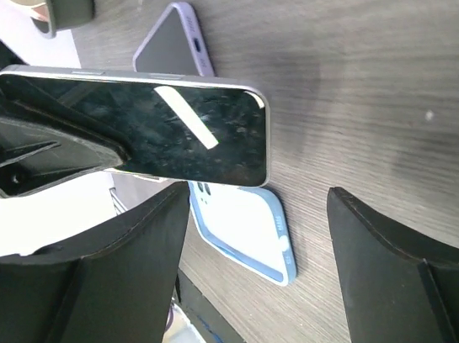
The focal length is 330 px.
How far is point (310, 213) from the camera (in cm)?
20.9
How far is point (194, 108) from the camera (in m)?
0.160
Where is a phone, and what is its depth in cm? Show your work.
Pixel: (193, 128)
Edge pixels: (39, 111), (268, 136)
Size in pixels = sqrt((268 - 39)^2 + (136 - 111)^2) = 230 px
Real size: about 12.5 cm
Distance from the camera = focal length * real size / size in pixels = 330 * 12.5 / 230 = 17.9 cm
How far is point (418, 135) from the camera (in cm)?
13.6
